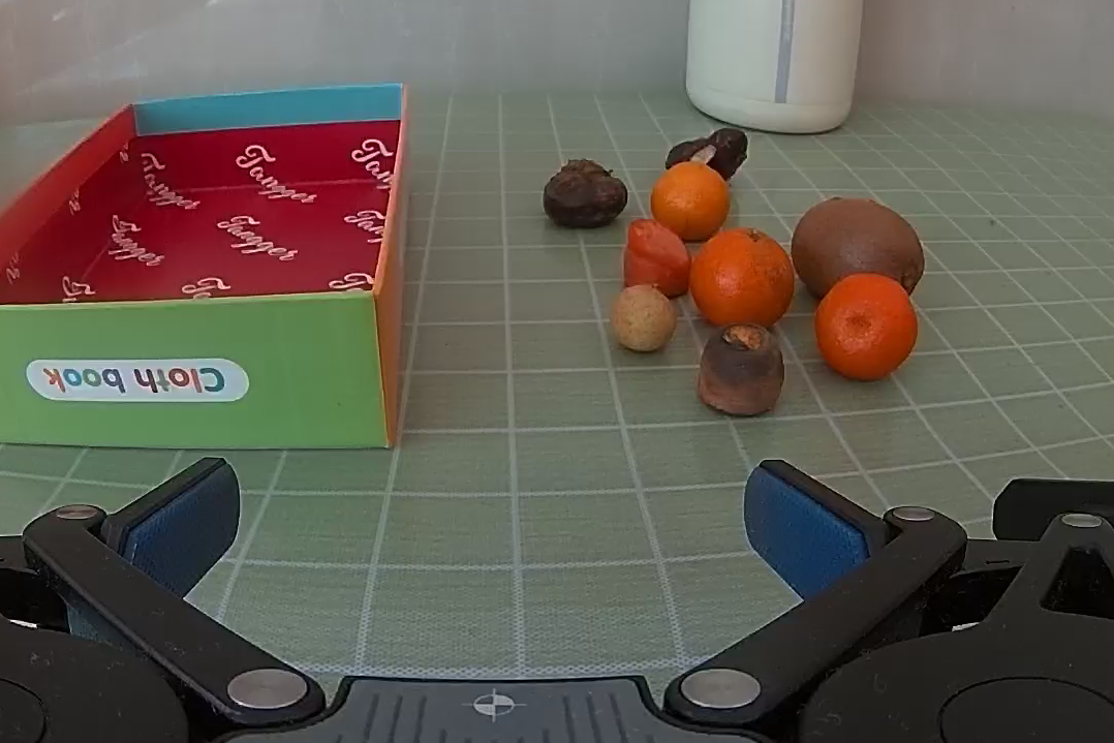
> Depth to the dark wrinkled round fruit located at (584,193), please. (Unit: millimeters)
Maybe 361 mm.
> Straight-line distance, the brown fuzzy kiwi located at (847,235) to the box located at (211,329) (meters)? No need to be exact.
0.23 m or so.
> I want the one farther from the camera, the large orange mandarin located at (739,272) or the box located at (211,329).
I think the large orange mandarin.
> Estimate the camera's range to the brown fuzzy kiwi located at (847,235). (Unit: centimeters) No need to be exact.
Depth: 28 cm.
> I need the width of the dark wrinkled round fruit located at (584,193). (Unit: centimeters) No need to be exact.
4 cm
